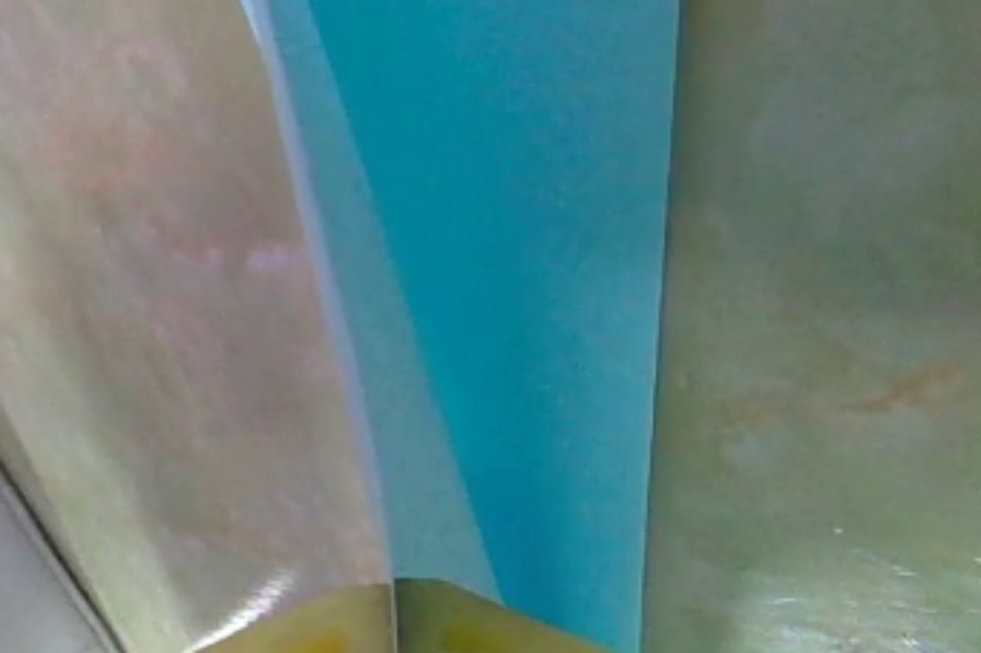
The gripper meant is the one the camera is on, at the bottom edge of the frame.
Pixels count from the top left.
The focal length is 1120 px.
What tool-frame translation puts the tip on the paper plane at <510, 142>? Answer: right 1.3 cm; up 2.7 cm; forward 4.4 cm
